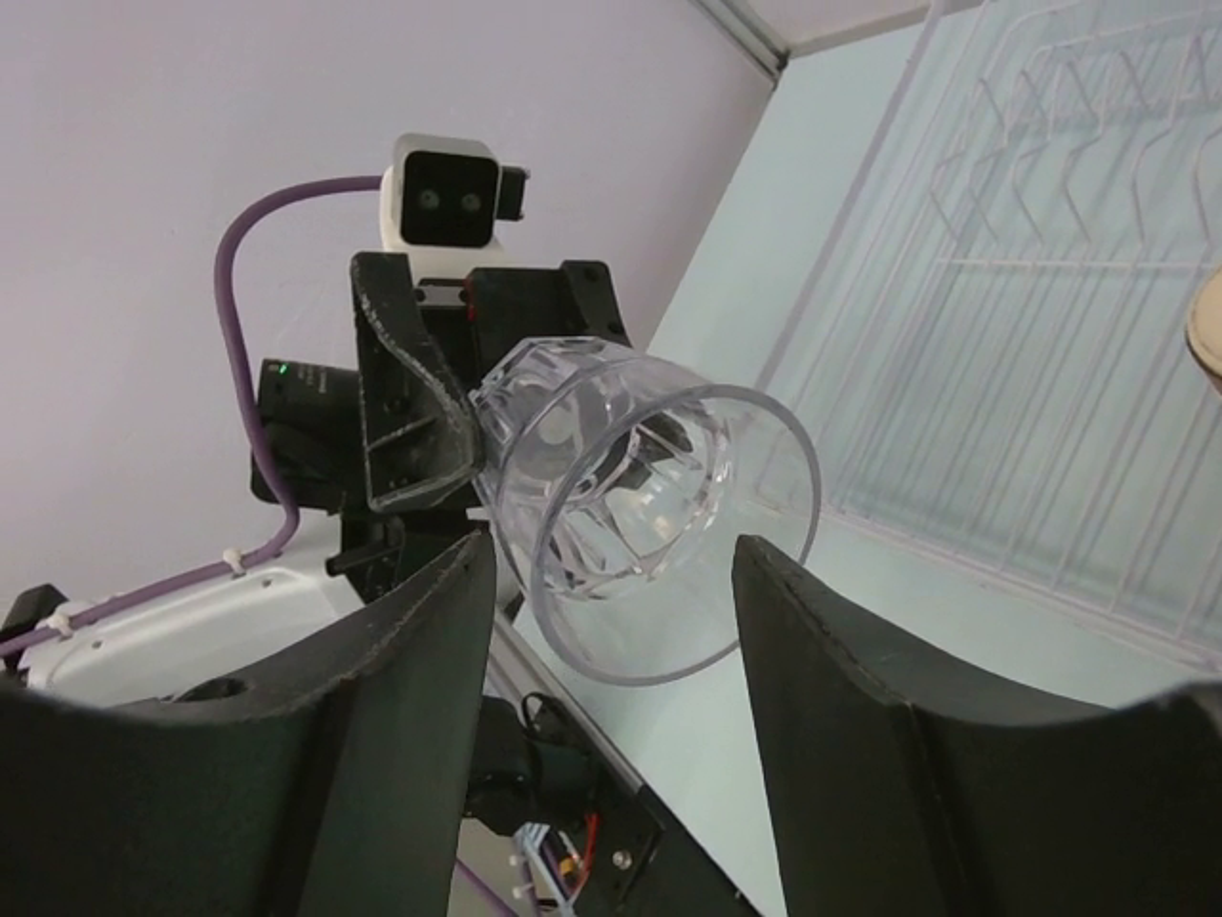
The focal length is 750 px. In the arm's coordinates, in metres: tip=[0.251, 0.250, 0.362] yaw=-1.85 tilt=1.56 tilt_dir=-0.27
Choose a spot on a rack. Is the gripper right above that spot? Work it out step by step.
Rack: pixel (1007, 405)
Going straight down, the gripper lands at: (1208, 819)
Offset right in the picture ≈ -0.005 m
Offset up in the picture ≈ 0.241 m
Picture right, in the arm's axes = (cos(yaw), sin(yaw)) = (cos(-1.85), sin(-1.85)) = (-0.276, -0.961)
Picture up, in the arm's axes = (-sin(yaw), cos(yaw)) = (0.961, -0.276)
Move = offset right × picture right + offset up × picture up = -0.005 × (-0.276, -0.961) + 0.241 × (0.961, -0.276) = (0.233, -0.062) m
New position = tip + move = (0.251, 0.250) + (0.233, -0.062) = (0.484, 0.188) m
Distance to move = √(0.233² + (-0.062)²) = 0.241 m
Lined up (within 0.02 m)? 0.241 ≥ 0.02, so no
